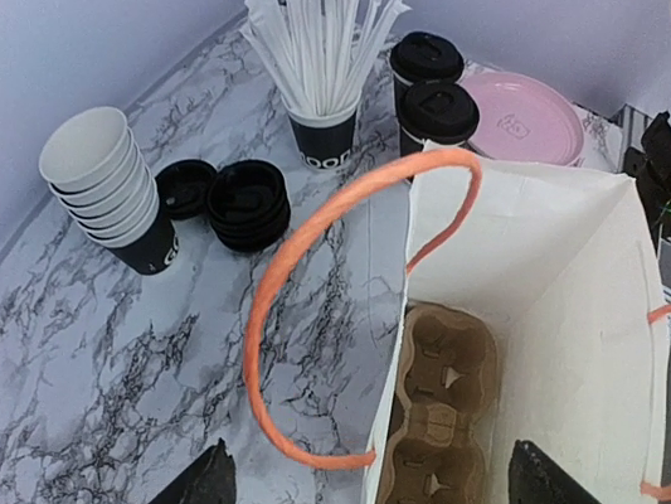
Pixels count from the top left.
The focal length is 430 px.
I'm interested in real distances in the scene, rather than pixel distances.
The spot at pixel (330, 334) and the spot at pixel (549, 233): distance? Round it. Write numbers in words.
twenty-six centimetres
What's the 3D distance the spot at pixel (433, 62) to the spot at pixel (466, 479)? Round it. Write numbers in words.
forty-three centimetres
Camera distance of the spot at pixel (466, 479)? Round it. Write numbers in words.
thirty-one centimetres
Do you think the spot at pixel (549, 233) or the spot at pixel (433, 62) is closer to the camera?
the spot at pixel (549, 233)
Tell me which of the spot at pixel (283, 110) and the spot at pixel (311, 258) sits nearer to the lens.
the spot at pixel (311, 258)
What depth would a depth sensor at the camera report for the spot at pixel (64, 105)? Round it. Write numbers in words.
fifty-one centimetres
